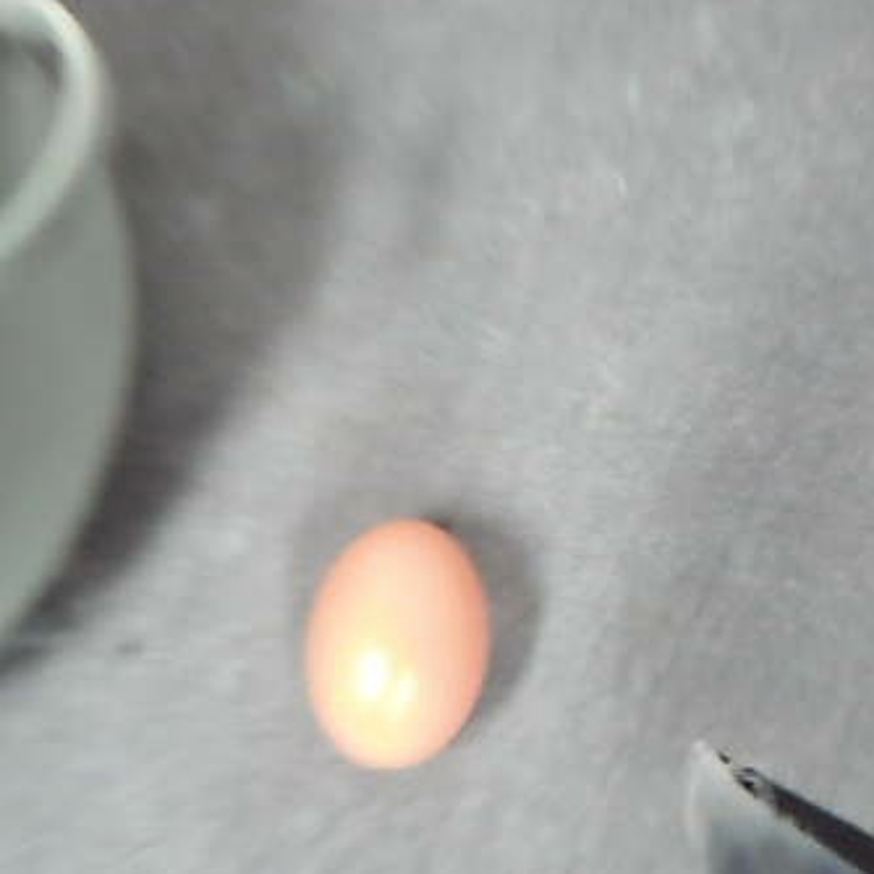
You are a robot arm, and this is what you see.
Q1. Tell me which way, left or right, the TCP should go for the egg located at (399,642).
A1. right

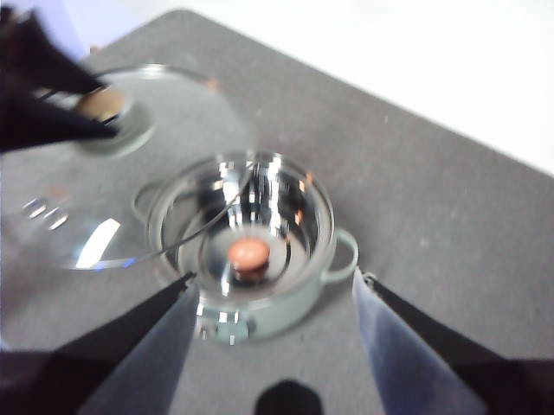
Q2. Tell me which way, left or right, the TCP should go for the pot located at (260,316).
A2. left

